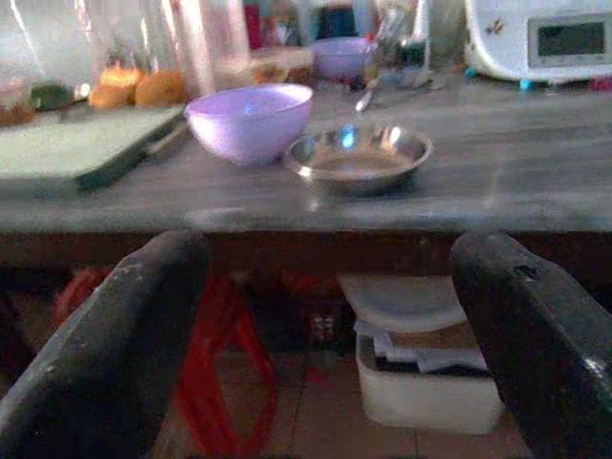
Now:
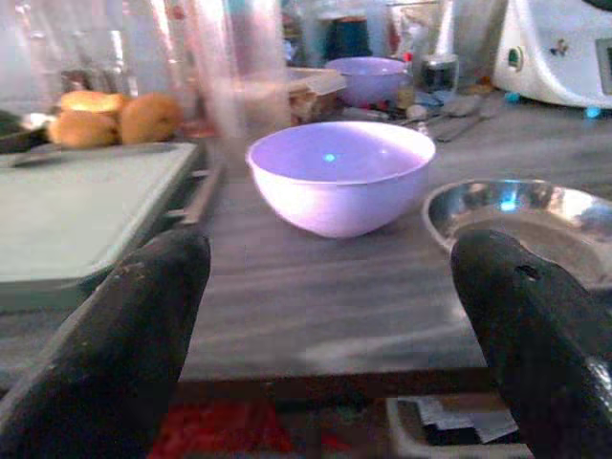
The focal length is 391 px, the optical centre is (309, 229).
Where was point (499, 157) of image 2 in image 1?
[411, 118]
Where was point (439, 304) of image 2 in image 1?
[279, 197]
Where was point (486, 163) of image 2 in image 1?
[395, 121]
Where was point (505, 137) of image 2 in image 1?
[432, 104]
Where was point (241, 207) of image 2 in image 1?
[196, 147]
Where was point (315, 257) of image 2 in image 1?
[222, 174]
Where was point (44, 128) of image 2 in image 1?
[86, 97]
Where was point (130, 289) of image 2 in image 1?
on the gripper
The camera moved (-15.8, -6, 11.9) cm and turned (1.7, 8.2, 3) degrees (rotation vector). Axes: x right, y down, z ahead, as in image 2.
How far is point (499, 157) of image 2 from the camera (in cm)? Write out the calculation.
Same point in image 1: (411, 118)
Lens distortion: small
Without the rotation = (411, 118) rotated by (-1.7, -8.2, -3) degrees = (347, 130)
Disparity in x = 347 - 499 = -152 px
Pixels from centre = 347 - 309 = 38 px
Depth = (focal length * move right - pixels from centre * move ahead) / disparity = (391 * (-15.8) - 38 * 11.9) / (-152) = (-6177.8 - 452.2) / (-152) = -6630 / (-152) = 43.6 cm
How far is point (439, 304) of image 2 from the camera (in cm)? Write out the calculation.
Same point in image 1: (279, 197)
Lens distortion: small
Without the rotation = (279, 197) rotated by (-1.7, -8.2, -3) degrees = (220, 211)
Disparity in x = 220 - 439 = -219 px
Pixels from centre = 220 - 309 = -89 px
Depth = (focal length * move right - pixels from centre * move ahead) / disparity = (391 * (-15.8) - (-89) * 11.9) / (-219) = (-6177.8 - (-1059.1)) / (-219) = -5118.7 / (-219) = 23.4 cm
